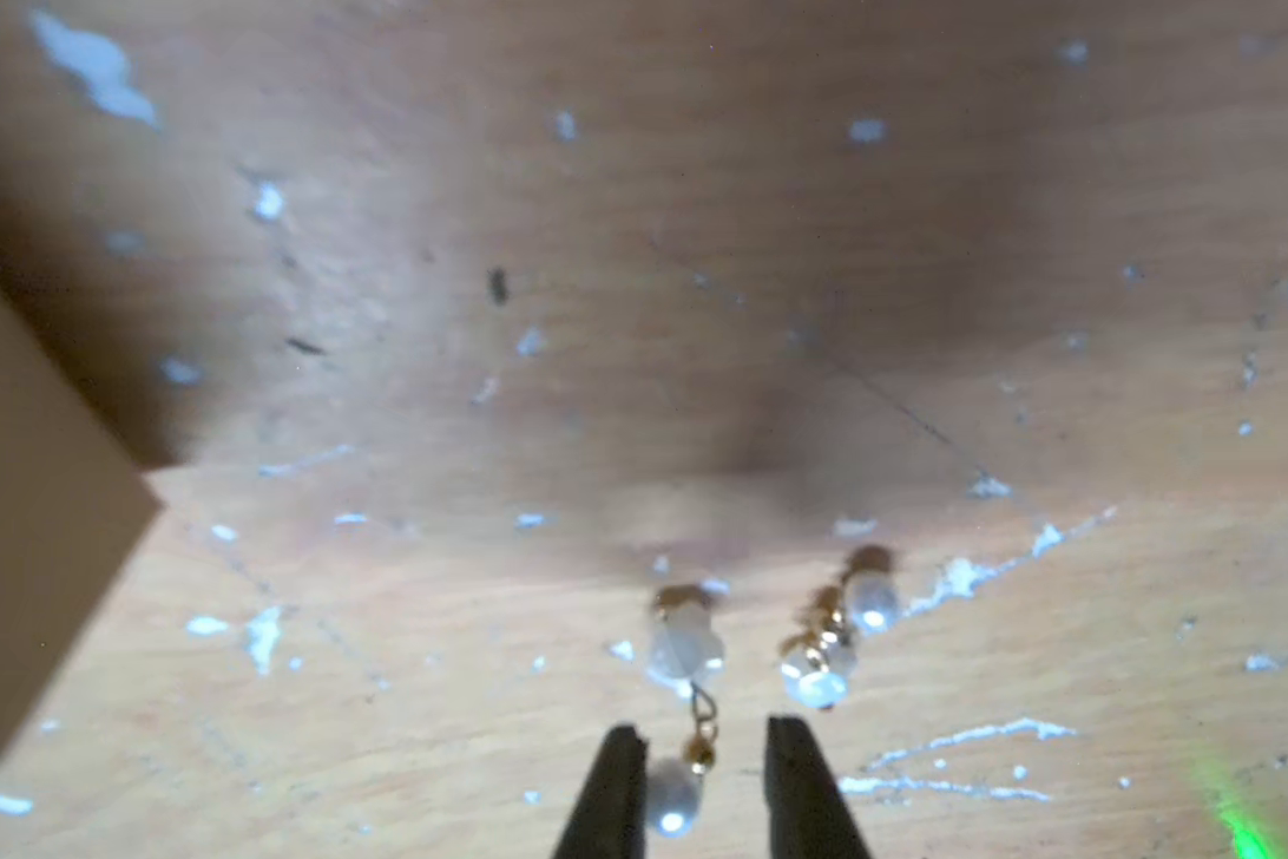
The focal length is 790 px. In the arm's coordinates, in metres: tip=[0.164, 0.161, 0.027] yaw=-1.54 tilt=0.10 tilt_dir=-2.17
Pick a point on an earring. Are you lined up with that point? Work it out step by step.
Earring: at (858, 608)
Where the gripper would land: (701, 615)
Offset right in the picture: about 0.023 m
Offset up in the picture: about 0.001 m
Picture right, in the arm's axes = (cos(yaw), sin(yaw)) = (cos(-1.54), sin(-1.54)) = (0.031, -1.000)
Picture up, in the arm's axes = (-sin(yaw), cos(yaw)) = (1.000, 0.031)
Move = offset right * picture right + offset up * picture up = 0.023 * (0.031, -1.000) + 0.001 * (1.000, 0.031) = (0.002, -0.023) m
Target = tip + move = (0.164, 0.161) + (0.002, -0.023) = (0.166, 0.138) m
Distance to move = sqrt(0.002^2 + (-0.023)^2) = 0.023 m
Lined up (within 0.02 m)? 0.023 >= 0.02, so no
